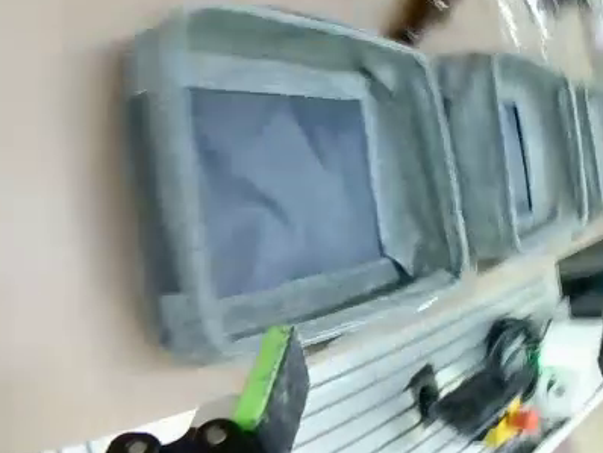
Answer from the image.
1. The spot at pixel (220, 73) is it farther from camera than the spot at pixel (455, 359)?
no
2. The spot at pixel (108, 344) is how far from the camera? (Unit: millimetres) Tell me briefly.
Its depth is about 339 mm.
3. Which has more distance from the camera: the spot at pixel (384, 284) or the spot at pixel (246, 246)? Tell me briefly.
That would be the spot at pixel (384, 284).
